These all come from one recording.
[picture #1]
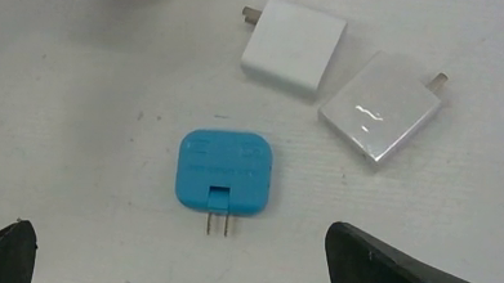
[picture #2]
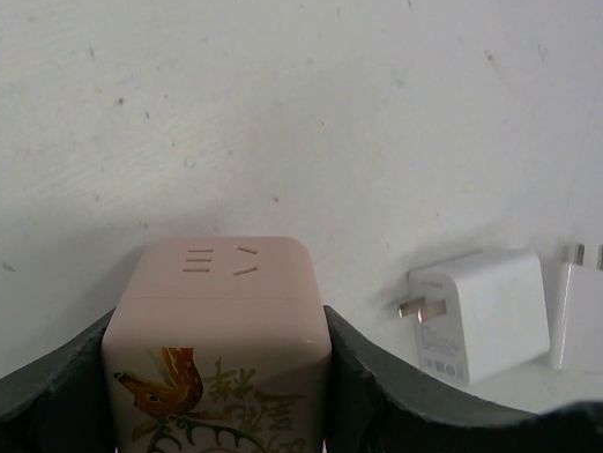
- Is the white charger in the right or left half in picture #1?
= right
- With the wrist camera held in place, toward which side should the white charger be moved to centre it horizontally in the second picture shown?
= left
